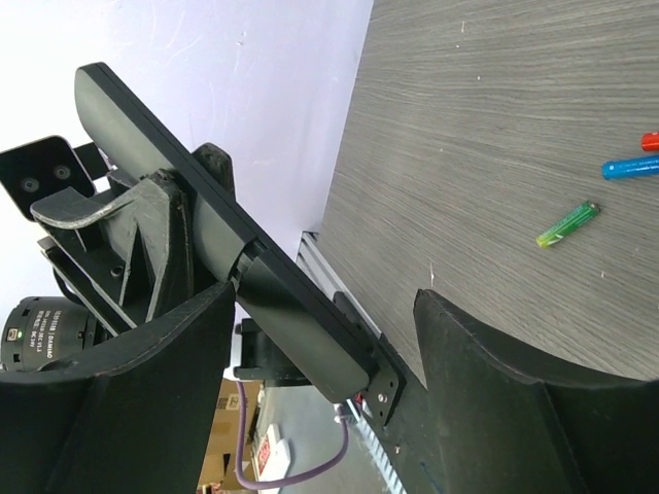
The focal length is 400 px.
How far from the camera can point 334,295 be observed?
584mm

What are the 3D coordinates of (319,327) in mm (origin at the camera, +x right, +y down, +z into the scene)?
(-4, 26, 128)

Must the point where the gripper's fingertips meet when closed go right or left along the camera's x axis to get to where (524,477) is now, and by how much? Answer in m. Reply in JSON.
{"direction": "right", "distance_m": 0.037}

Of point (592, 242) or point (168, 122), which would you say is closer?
point (592, 242)

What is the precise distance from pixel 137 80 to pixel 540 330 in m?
0.59

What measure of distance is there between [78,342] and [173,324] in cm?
19.1

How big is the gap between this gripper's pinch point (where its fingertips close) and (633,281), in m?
0.19

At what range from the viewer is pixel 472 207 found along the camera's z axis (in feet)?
1.16

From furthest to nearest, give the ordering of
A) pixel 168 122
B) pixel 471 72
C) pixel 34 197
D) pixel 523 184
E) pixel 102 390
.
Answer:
1. pixel 168 122
2. pixel 471 72
3. pixel 523 184
4. pixel 34 197
5. pixel 102 390

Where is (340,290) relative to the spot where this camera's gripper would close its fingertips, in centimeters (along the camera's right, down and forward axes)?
(1.6, 4.6, 43.9)

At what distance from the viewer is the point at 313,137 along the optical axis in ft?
2.23

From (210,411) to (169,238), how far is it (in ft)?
0.20

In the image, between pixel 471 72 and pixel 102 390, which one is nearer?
pixel 102 390

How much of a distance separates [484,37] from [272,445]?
2.398ft

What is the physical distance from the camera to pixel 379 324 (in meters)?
0.48

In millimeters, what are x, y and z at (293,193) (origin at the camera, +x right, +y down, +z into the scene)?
(-65, -92, 707)

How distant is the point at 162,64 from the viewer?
57.1 cm

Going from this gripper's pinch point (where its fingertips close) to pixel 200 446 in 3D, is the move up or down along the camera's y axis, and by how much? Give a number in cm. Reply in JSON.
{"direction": "down", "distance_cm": 3.9}

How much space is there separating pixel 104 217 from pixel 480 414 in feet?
0.54

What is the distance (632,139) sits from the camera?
0.23m

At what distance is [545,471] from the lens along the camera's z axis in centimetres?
6.5

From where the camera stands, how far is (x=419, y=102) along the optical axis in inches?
17.51

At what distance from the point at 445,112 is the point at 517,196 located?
13.5 cm

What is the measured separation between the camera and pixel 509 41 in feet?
1.08

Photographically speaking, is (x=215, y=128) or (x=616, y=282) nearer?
(x=616, y=282)

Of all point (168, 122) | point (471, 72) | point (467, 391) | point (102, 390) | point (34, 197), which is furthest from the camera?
point (168, 122)

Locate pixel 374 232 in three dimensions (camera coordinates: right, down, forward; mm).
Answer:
(55, -19, 512)
